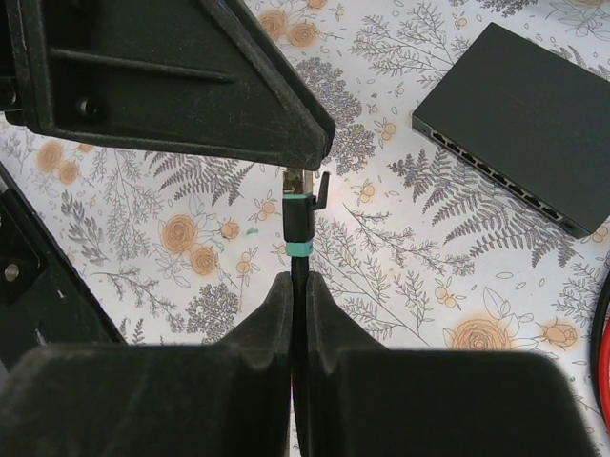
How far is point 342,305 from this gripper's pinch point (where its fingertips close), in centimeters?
18.0

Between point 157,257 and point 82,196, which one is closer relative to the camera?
point 157,257

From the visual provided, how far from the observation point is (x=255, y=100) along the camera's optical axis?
0.366 feet

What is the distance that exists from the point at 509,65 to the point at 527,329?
20.6 cm

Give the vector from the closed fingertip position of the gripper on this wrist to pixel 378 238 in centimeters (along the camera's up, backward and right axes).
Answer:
(1.4, -17.3, 6.5)

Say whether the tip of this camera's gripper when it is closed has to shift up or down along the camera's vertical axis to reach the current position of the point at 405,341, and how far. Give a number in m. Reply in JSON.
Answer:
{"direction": "down", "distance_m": 0.069}

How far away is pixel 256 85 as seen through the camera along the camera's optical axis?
0.11m

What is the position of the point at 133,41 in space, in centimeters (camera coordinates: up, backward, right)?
(5.6, -10.8, -5.0)

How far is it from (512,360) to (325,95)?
357 mm

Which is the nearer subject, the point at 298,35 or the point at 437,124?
the point at 437,124

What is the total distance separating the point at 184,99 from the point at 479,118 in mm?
255

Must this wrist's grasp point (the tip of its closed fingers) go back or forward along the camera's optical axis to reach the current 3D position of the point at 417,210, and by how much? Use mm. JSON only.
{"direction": "forward", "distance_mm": 168}

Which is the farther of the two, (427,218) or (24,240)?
(24,240)

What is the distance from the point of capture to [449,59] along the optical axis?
33.4cm

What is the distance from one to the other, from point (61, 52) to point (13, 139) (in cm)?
48.6

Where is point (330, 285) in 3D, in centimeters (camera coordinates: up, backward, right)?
(-4.6, -32.7, 2.2)

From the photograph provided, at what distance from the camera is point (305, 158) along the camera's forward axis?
0.12 m

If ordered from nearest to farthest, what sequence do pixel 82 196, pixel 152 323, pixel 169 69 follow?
pixel 169 69 < pixel 152 323 < pixel 82 196

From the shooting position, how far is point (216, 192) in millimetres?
375

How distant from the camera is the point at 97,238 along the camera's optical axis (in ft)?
1.33

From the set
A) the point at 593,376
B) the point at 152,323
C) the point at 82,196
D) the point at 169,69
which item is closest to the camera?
the point at 169,69

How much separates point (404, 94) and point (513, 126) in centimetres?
9.8

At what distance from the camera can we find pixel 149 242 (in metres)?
0.39

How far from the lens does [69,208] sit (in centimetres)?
42.5

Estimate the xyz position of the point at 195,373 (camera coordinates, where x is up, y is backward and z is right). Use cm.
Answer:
(-1.3, -3.3, -1.0)

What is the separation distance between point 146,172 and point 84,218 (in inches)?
3.58

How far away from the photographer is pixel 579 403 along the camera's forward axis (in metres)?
0.26
